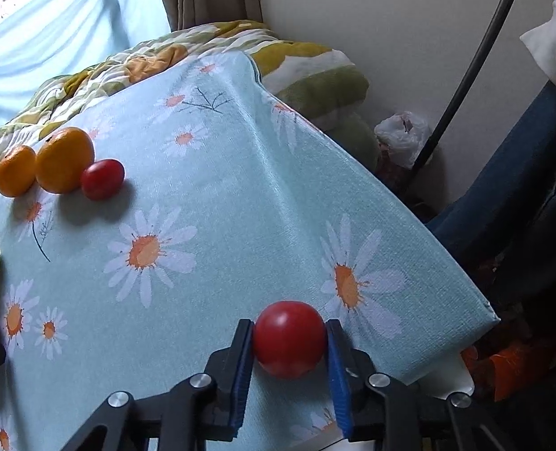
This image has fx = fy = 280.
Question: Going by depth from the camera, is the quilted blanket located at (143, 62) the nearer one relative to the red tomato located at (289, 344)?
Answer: no

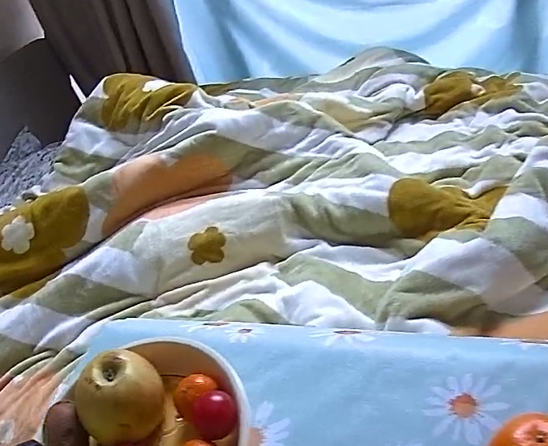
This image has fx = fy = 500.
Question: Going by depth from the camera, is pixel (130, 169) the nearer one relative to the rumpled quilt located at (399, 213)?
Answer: no

